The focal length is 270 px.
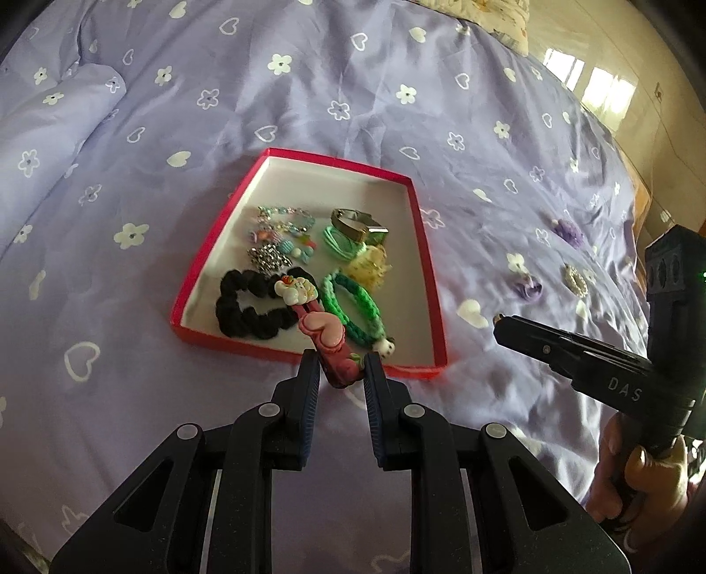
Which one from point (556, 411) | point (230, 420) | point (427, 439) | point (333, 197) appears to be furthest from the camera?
point (333, 197)

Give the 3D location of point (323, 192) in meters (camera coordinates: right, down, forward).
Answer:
(-0.022, -0.128, 0.340)

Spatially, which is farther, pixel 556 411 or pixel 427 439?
pixel 556 411

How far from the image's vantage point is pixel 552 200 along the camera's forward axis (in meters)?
0.508

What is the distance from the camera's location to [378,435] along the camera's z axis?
0.074 meters

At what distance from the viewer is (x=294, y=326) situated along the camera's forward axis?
0.712 ft

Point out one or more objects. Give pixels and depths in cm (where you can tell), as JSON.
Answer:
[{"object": "black scrunchie", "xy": [251, 304], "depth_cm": 21.5}, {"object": "green braided bracelet", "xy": [353, 309]}, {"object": "round rhinestone brooch", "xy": [576, 280]}, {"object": "red tray", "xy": [426, 264], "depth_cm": 26.9}, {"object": "floor", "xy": [618, 88]}, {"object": "watch", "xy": [357, 223]}]

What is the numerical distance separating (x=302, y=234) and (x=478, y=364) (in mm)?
219

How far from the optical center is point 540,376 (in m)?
0.215

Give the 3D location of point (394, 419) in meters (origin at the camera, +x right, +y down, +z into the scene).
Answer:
(0.017, 0.041, 0.078)

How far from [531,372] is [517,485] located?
225mm

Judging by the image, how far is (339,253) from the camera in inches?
10.55

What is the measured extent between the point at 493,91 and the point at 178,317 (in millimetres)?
694

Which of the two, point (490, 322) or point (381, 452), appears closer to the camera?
point (381, 452)

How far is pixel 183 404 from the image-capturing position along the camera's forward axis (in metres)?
0.157

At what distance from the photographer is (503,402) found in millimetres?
195

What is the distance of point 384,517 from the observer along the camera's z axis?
0.131 m

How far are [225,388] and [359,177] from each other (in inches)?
12.76
